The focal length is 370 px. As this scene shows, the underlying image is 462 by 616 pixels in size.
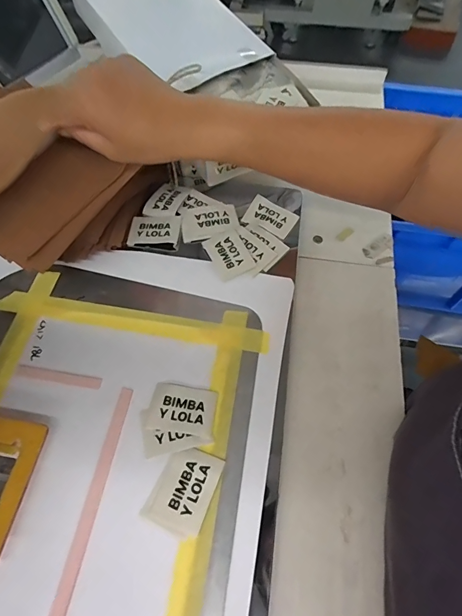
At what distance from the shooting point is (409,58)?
2221 mm

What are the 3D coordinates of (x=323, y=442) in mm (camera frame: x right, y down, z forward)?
(83, 121, 336)

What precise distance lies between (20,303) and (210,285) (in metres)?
0.200

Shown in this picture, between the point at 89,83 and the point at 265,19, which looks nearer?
the point at 89,83

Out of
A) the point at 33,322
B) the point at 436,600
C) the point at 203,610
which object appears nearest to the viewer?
the point at 436,600

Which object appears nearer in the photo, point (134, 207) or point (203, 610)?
point (203, 610)

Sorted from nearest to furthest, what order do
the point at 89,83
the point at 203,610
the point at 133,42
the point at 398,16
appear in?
the point at 203,610 < the point at 89,83 < the point at 133,42 < the point at 398,16

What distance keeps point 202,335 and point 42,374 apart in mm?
155

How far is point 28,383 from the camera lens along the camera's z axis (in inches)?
13.78

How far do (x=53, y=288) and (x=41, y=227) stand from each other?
6.6 centimetres

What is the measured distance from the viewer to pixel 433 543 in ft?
0.671

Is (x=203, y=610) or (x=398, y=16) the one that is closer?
(x=203, y=610)

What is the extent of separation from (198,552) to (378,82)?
67.7 centimetres

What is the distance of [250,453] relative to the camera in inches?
12.68

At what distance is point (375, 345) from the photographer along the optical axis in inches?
15.27

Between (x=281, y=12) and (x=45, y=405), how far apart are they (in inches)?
106.23

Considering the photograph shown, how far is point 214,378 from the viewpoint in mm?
352

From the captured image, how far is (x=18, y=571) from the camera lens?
0.914 feet

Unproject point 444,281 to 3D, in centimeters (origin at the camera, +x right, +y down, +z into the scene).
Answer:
(38.7, -4.8, 68.0)

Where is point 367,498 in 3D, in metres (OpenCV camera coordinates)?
(0.116, 0.162, 0.318)

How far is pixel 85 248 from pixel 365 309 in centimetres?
31.2

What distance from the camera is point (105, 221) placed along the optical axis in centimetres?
40.5

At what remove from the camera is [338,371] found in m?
0.370
